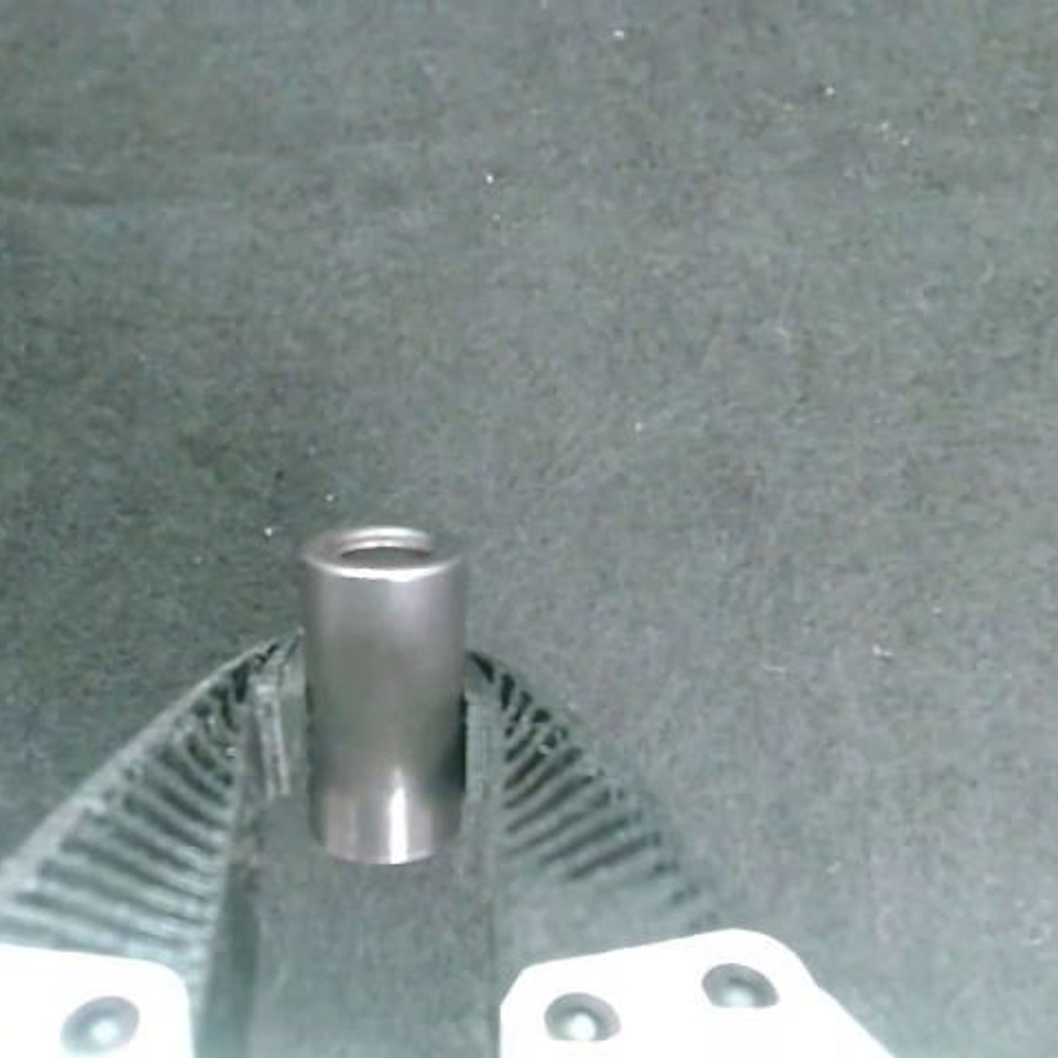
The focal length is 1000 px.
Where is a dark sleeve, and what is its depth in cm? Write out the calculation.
Position in the image: (386, 596)
Endpoints: (384, 527), (384, 862)
Size in pixels = 862 − 527 = 335 px
Real size ≈ 3.8 cm
Depth = focal length × real size ÷ size in pixels = 1000 × 3.8 ÷ 335 = 11.3 cm
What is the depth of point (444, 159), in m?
0.162
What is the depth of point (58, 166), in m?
0.168
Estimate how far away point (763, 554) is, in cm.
15.5
